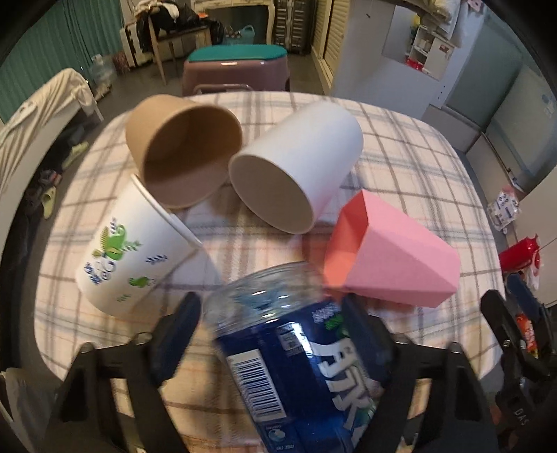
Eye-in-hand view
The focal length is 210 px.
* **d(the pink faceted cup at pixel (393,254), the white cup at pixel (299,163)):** 7.1 centimetres
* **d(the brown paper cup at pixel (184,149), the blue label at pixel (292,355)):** 21.4 centimetres
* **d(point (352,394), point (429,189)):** 23.4 centimetres
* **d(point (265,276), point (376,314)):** 10.6 centimetres
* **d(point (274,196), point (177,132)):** 14.0 centimetres
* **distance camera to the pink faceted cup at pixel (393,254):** 10.1 centimetres
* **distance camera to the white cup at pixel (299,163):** 11.3 centimetres
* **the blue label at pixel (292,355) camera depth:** 7.5 centimetres
